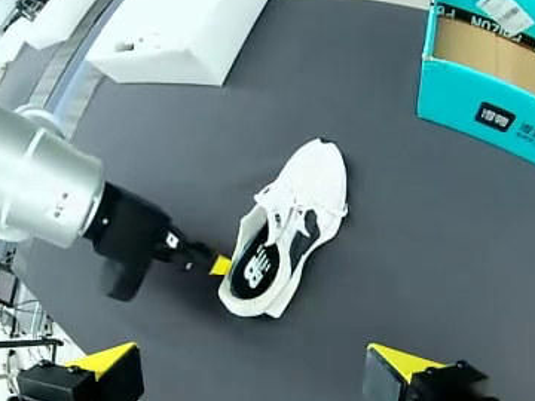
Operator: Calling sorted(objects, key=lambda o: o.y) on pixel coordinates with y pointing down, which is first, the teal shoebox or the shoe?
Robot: The teal shoebox.
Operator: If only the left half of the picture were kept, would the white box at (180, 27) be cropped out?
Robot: No.
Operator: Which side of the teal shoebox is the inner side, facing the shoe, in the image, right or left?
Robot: Left.
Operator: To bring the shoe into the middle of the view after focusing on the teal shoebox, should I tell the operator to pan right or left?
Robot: Left.
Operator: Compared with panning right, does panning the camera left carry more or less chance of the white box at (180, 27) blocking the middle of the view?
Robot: More.
